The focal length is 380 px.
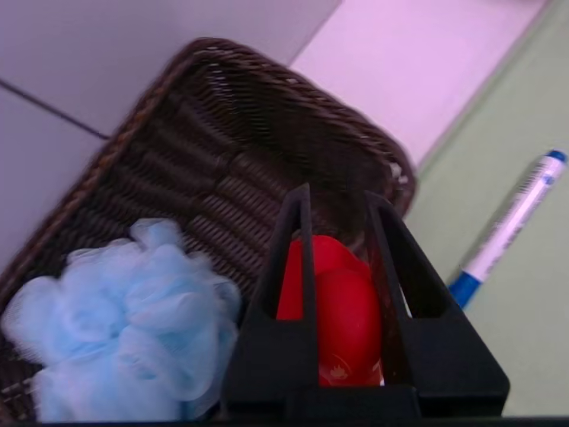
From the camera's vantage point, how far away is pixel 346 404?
62mm

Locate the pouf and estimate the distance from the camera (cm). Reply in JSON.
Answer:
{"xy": [124, 321], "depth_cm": 22.9}

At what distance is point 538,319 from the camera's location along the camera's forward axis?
24.4cm

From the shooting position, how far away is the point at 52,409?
23.1 centimetres

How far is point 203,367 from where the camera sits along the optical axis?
232 millimetres

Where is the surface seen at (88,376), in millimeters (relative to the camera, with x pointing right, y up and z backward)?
(-110, -91, -219)

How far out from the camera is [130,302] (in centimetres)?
23.0

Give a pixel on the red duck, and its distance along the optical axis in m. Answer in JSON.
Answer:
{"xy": [337, 308], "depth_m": 0.096}

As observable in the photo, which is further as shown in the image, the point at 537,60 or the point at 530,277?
the point at 537,60

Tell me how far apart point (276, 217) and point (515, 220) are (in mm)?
178

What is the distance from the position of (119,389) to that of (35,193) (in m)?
0.145

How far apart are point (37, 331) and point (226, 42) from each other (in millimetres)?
218

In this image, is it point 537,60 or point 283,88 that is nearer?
point 283,88

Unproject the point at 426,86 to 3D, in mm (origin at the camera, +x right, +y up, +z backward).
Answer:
(120, 108, -316)

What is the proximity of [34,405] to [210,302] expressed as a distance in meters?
0.143

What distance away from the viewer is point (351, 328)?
93 millimetres

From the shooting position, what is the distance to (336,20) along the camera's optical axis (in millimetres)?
366

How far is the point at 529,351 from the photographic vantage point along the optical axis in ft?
0.791

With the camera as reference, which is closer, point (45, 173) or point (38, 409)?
point (38, 409)
